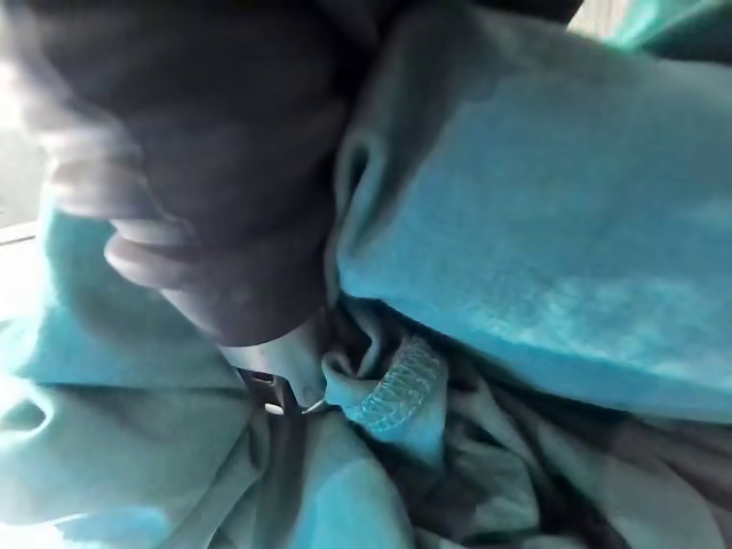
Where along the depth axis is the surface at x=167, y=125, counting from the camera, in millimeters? roughly 51 millimeters
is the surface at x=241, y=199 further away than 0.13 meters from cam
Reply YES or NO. NO
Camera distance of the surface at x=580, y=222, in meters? roughly 0.077 meters
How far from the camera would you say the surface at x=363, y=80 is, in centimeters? roughly 7.2 centimeters
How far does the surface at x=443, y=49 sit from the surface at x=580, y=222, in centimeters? roughly 4.7 centimeters
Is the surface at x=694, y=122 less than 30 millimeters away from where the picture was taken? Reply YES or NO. NO
